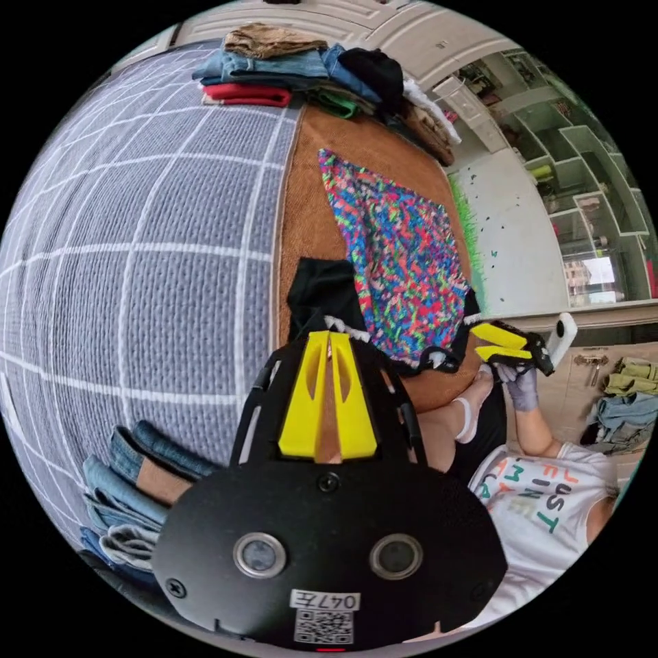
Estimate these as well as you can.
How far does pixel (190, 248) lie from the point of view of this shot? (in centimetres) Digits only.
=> 33.3
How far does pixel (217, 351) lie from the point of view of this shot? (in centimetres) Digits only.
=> 35.9
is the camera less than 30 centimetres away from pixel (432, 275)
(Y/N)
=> N
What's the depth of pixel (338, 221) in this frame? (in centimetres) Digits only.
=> 49.4
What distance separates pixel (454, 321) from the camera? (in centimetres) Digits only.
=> 69.6
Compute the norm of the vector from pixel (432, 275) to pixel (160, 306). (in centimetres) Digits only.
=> 86.9
